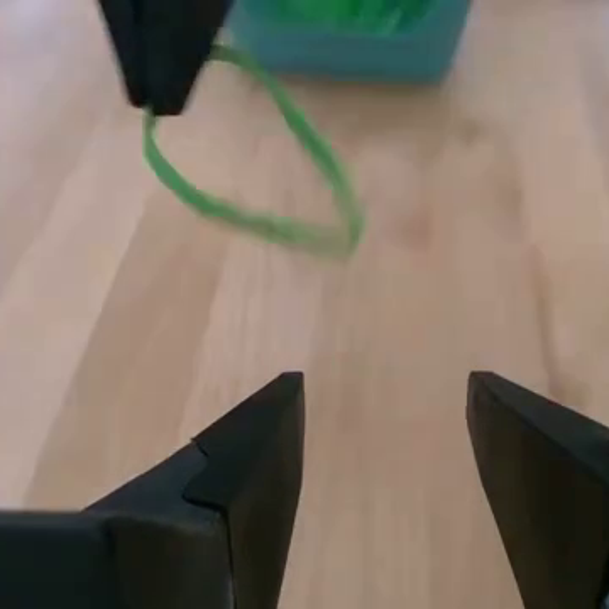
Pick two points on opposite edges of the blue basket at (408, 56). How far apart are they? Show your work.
Real span ≈ 12.7 cm
Opposite edges: (234, 41), (457, 41)
Span in the image = 457 − 234 = 223 px
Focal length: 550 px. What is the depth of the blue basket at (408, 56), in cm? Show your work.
Depth = focal length × real span ÷ span in the image = 550 × 12.7 ÷ 223 = 31.3 cm
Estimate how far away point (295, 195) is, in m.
0.276
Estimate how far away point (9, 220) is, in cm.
26.5
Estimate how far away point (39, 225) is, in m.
0.264
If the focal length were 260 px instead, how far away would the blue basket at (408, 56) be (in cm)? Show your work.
Depth = focal length × real span ÷ span in the image = 260 × 12.7 ÷ 223 = 14.8 cm
